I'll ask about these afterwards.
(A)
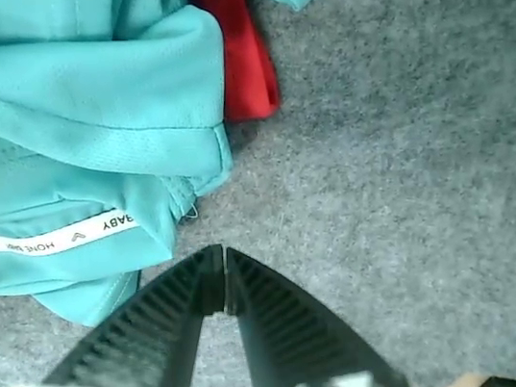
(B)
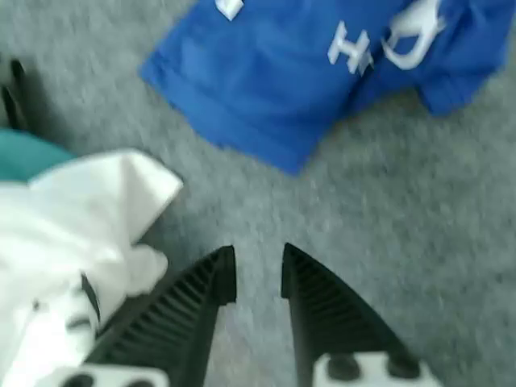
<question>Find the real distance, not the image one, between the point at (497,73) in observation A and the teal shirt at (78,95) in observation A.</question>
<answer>144 mm</answer>
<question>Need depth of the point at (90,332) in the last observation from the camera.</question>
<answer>167 mm</answer>
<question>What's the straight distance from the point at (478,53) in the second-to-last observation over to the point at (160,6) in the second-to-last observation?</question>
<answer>113 mm</answer>
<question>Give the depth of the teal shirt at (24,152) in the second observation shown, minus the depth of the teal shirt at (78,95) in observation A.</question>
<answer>96 mm</answer>
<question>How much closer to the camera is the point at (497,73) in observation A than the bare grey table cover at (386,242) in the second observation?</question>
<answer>79 mm</answer>
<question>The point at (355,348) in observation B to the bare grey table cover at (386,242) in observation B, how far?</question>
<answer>169 mm</answer>
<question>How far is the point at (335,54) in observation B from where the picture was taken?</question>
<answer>214 mm</answer>
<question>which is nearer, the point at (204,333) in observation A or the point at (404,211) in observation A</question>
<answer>the point at (404,211) in observation A</answer>
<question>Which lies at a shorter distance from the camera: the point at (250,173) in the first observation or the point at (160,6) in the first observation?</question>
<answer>the point at (160,6) in the first observation</answer>
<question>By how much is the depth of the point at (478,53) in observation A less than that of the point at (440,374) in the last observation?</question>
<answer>79 mm</answer>
